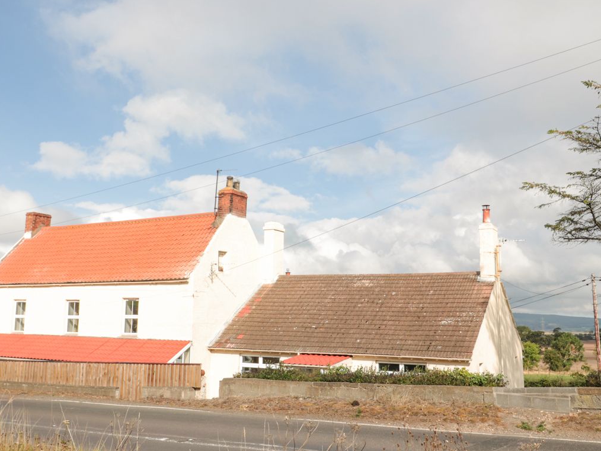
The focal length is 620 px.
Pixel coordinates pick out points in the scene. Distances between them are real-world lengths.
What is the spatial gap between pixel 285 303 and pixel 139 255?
818 cm

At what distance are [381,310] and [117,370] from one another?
11.6 meters

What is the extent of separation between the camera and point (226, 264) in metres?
30.9

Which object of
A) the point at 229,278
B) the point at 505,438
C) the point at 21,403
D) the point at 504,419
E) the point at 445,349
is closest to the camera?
the point at 505,438

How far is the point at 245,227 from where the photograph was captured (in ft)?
108

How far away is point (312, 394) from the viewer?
65.8 ft

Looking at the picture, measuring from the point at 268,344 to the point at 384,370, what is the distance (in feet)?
18.2

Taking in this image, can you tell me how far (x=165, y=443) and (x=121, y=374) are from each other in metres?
13.2

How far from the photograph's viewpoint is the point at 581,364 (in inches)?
2877

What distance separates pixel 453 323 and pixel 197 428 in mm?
14071

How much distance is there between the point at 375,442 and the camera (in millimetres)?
12336

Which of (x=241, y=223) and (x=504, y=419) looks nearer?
(x=504, y=419)

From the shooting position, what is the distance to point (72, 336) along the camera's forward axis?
31033mm

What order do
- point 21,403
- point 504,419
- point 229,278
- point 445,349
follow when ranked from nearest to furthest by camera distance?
point 504,419 < point 21,403 < point 445,349 < point 229,278

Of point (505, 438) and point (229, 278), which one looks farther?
point (229, 278)

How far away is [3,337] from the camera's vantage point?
108 ft

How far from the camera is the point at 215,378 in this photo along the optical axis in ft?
93.8

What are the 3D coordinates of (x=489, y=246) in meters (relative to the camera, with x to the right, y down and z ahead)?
(8.30, 0.94, 27.79)

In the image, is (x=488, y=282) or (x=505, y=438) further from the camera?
(x=488, y=282)

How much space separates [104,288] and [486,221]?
61.7ft

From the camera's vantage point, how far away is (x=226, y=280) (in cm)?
3041

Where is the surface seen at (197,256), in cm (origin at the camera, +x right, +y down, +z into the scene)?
(-495, 151, 2932)

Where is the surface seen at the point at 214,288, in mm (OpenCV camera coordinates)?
(-4127, 3048, 29422)
